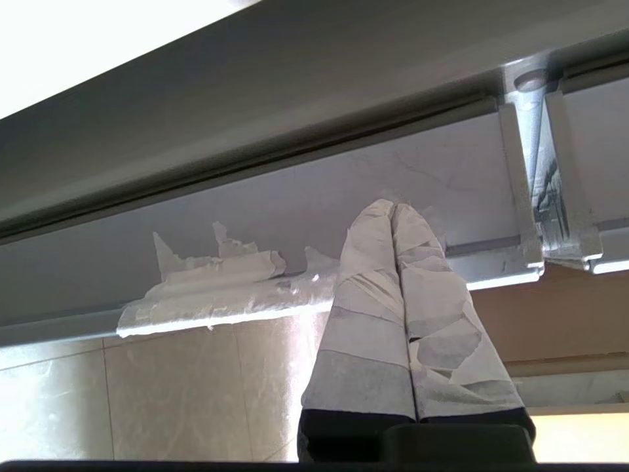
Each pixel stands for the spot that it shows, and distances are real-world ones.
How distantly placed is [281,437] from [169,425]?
69.3 cm

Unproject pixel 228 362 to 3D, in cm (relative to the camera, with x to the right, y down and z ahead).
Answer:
(-36.3, 53.2, 185.4)

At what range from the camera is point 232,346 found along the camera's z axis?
1906 millimetres

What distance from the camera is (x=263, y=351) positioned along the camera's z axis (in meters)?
2.068

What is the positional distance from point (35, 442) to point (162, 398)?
1.330 feet

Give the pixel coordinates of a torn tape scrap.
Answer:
(221, 292)

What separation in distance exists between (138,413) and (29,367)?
1.206 feet

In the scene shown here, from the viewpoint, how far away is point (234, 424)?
1.797m

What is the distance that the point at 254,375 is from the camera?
198.3cm

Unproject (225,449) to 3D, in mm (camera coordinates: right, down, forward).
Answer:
(-347, 830, 1706)

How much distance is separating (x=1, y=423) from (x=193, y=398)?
0.624m

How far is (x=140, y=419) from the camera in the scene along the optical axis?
56.07 inches

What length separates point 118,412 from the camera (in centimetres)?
136.9

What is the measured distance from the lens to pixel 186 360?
1.654 meters

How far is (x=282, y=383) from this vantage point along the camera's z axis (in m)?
2.149
